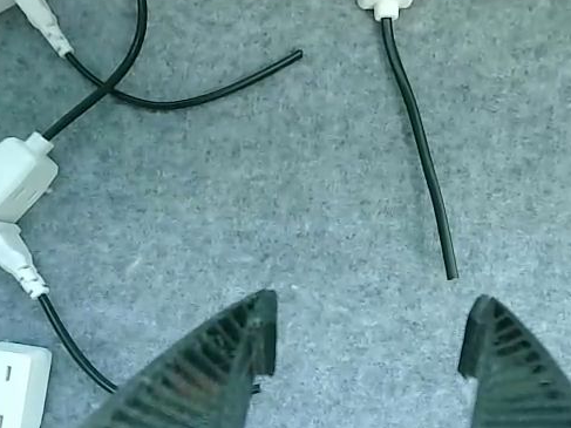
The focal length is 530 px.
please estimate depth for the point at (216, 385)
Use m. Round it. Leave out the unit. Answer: 0.10
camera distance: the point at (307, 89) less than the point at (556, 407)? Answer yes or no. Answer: no
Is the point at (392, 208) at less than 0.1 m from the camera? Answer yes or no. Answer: no
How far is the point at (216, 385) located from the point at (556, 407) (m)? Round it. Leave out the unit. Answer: 0.06
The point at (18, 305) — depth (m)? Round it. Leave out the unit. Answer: 0.27
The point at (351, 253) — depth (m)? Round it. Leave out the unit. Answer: 0.27
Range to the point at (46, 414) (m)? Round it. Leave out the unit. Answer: 0.27
